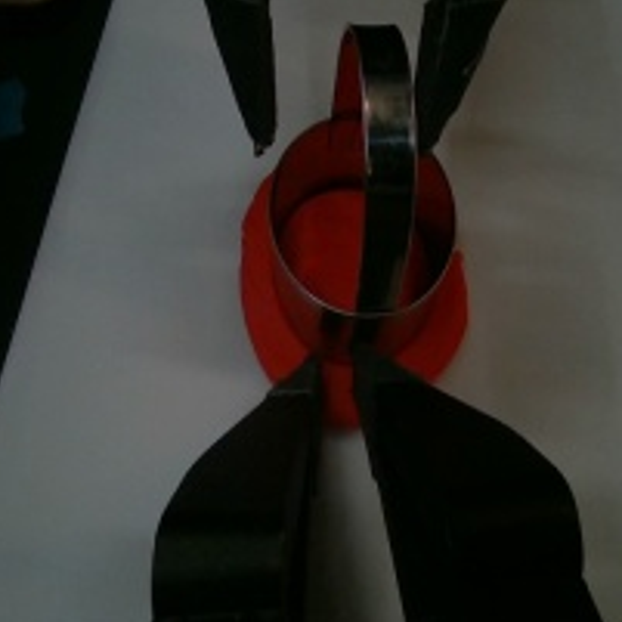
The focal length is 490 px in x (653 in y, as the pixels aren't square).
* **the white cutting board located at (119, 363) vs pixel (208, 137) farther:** pixel (208, 137)
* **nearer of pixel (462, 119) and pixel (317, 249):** pixel (317, 249)
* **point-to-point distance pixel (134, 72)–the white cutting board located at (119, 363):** 88 millimeters
